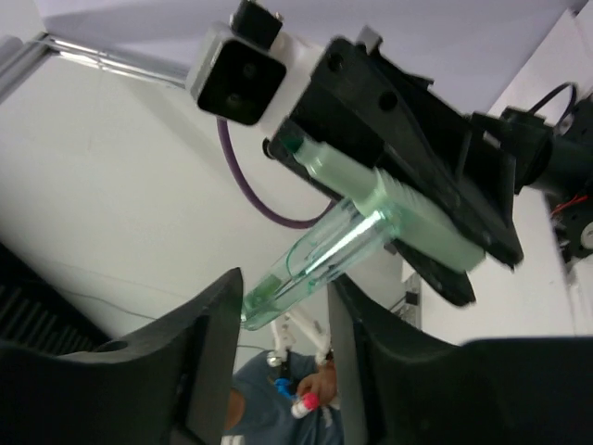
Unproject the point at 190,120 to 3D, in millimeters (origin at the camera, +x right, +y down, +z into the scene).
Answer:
(-262, -253, 888)

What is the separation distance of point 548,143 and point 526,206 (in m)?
0.169

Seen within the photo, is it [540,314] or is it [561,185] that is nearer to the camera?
[561,185]

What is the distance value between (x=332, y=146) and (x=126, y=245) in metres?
1.508

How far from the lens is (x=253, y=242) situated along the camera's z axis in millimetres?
1274

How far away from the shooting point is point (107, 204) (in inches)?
50.11

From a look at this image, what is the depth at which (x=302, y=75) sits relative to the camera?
0.201m

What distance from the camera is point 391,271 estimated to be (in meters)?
1.263

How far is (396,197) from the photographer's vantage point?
11.3 centimetres

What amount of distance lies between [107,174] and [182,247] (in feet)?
1.305

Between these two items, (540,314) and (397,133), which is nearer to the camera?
(397,133)

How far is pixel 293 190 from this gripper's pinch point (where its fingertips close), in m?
0.886

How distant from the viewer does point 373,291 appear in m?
1.367

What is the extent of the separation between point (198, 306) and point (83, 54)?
0.908 meters

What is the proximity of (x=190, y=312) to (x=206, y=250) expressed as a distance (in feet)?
4.369

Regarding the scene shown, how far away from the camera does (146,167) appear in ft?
3.513

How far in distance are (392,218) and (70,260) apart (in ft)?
6.656

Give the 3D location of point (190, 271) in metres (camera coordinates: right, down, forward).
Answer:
(-0.458, 0.195, 1.553)

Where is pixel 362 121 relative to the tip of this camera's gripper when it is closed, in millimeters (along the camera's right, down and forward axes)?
(36, -69, 26)

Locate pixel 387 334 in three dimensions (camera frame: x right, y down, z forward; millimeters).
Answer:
(19, 23, 78)

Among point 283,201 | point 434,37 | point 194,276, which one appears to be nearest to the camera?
point 434,37

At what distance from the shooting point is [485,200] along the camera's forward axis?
153 millimetres

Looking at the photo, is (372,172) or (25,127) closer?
(372,172)

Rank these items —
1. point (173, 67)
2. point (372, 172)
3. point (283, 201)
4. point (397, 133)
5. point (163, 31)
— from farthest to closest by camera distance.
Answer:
1. point (283, 201)
2. point (173, 67)
3. point (163, 31)
4. point (397, 133)
5. point (372, 172)

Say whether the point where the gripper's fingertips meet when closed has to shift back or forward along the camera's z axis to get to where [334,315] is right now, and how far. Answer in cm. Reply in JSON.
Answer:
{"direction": "back", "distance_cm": 3.9}

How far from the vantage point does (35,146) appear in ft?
3.602

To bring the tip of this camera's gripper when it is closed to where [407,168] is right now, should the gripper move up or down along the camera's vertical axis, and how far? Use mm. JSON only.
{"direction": "up", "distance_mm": 42}
